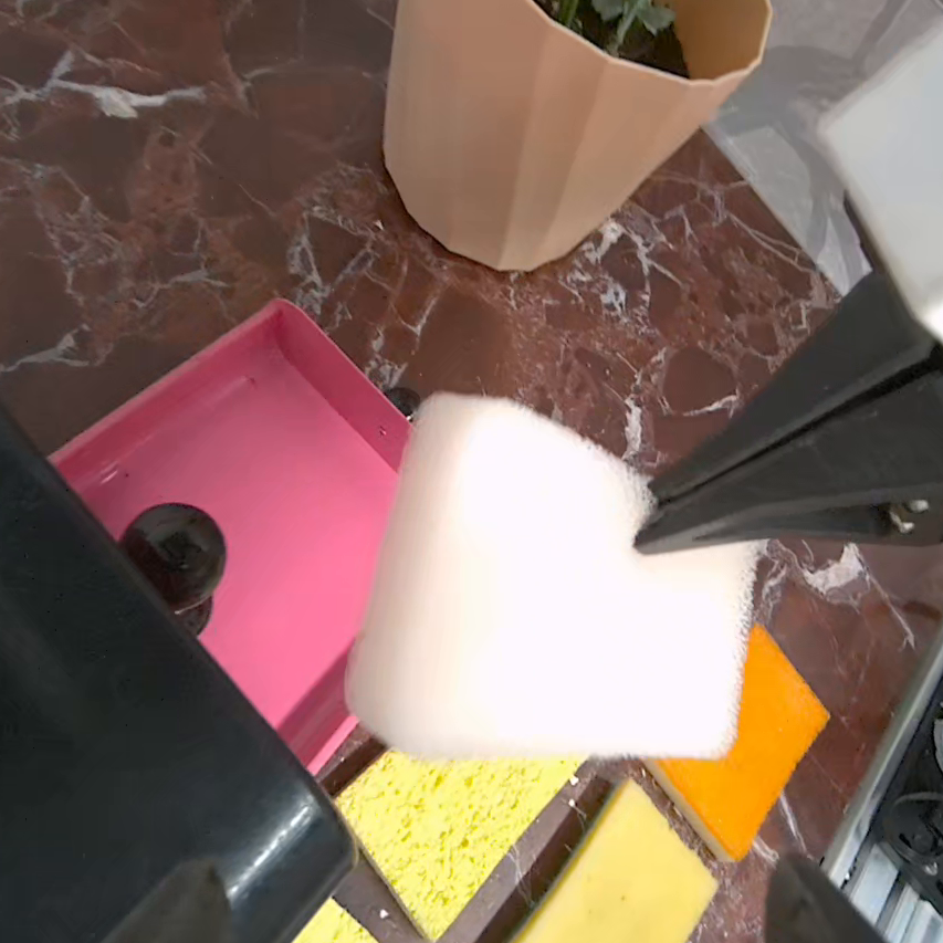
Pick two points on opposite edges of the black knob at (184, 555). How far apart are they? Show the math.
Physical span ≈ 3.0 cm
Endpoints: (146, 510), (214, 590)
Span in pixels = √((214 − 146)² + (590 − 510)²) = 105 px
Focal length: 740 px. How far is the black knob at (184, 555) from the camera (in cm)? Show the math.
Distance from the camera = focal length × physical span / span in pixels = 740 × 3.0 / 105 = 21.1 cm
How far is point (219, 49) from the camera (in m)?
0.490
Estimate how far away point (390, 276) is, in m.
0.481
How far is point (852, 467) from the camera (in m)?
0.155
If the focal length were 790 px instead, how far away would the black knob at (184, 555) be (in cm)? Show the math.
Distance from the camera = focal length × physical span / span in pixels = 790 × 3.0 / 105 = 22.6 cm
